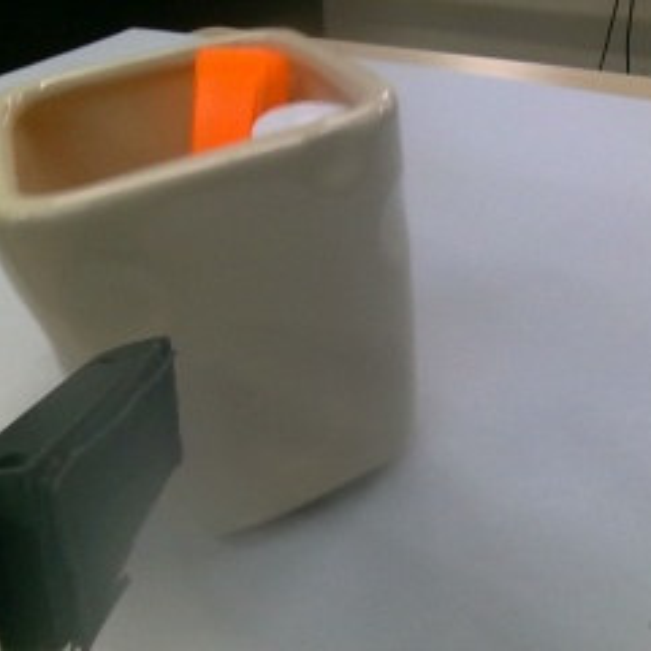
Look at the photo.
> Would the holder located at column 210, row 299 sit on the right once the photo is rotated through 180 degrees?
yes
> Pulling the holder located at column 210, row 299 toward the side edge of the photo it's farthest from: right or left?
right
